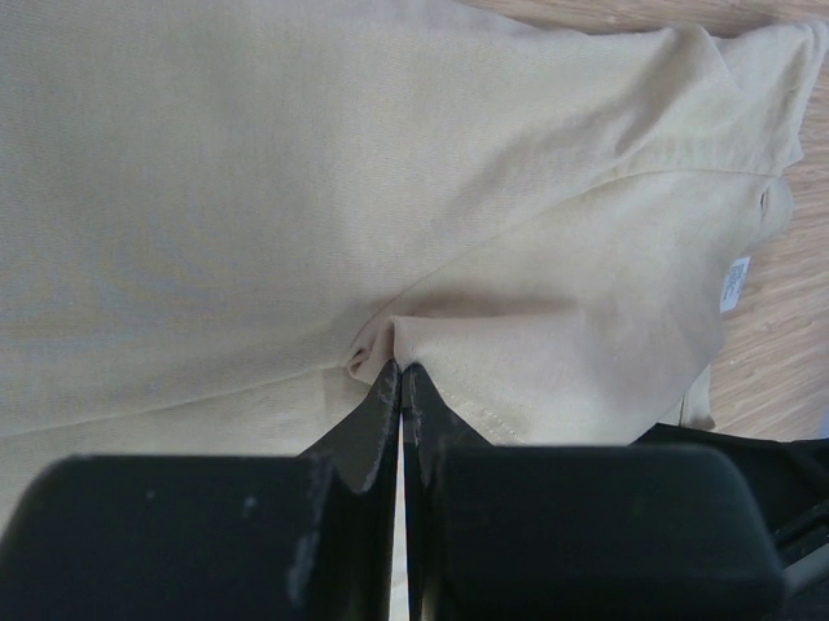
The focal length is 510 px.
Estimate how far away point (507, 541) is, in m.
0.031
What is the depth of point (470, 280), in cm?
18.3
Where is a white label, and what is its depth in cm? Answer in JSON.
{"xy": [732, 287], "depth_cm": 27.6}
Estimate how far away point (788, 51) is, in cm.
21.9
